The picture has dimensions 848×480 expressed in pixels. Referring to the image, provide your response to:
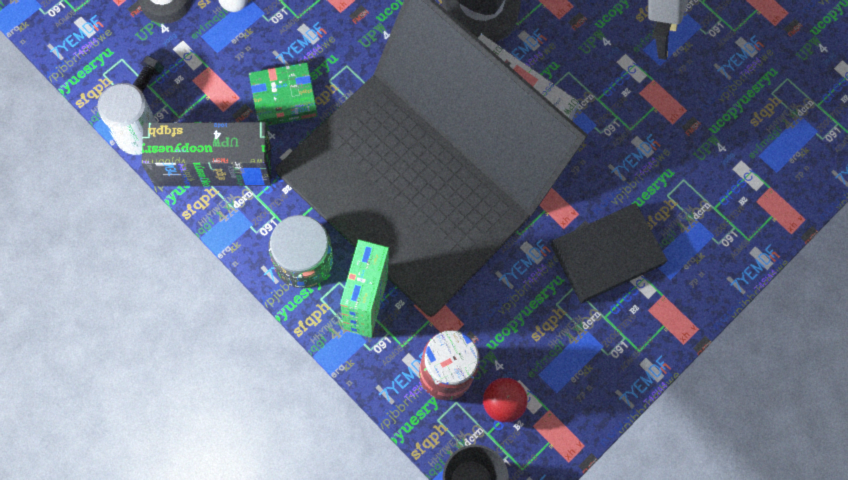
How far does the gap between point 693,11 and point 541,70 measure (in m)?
0.267

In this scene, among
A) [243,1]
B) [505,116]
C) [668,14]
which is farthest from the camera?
[243,1]

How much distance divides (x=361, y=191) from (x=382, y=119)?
118 mm

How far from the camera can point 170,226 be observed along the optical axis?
2.665m

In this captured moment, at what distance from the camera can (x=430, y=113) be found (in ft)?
5.665

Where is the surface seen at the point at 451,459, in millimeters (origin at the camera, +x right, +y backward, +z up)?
(37, -1549, -295)

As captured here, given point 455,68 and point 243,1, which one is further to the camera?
point 243,1

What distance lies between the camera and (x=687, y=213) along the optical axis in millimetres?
1733

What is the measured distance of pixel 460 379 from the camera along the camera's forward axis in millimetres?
1510

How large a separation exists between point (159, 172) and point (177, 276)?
3.335ft

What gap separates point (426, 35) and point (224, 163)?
0.338m

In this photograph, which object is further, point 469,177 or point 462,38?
point 469,177

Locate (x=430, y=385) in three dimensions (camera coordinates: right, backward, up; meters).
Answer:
(0.009, -1.566, -0.197)

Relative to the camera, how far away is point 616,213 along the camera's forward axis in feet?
5.574

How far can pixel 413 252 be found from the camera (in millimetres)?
1687

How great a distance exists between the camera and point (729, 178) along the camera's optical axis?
175.2cm

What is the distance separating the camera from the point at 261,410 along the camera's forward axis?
100.69 inches

